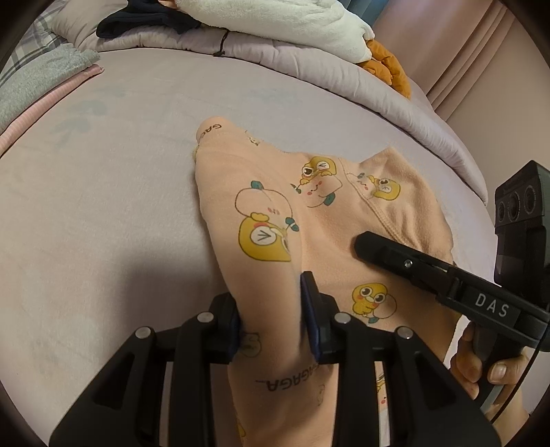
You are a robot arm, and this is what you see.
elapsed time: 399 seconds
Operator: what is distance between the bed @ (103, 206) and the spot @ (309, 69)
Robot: 38.2 centimetres
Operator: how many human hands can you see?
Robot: there's one hand, over on the right.
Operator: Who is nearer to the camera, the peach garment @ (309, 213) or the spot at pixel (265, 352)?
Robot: The spot at pixel (265, 352)
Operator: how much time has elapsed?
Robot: 399 seconds
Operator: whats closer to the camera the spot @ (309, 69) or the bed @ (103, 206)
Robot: The bed
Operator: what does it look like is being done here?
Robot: a peach piece of clothing with yellow cartoon prints is being picked up or folded.
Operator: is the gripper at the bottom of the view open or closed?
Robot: partly open
